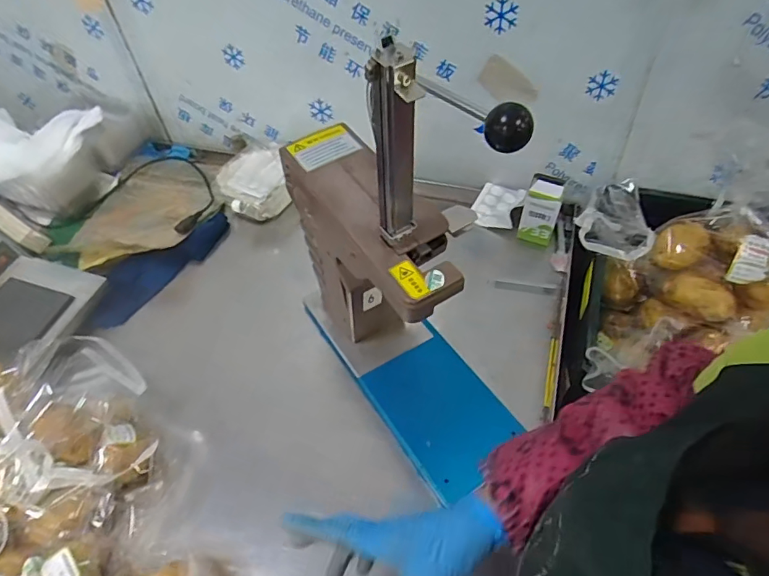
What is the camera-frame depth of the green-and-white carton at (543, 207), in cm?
85.7
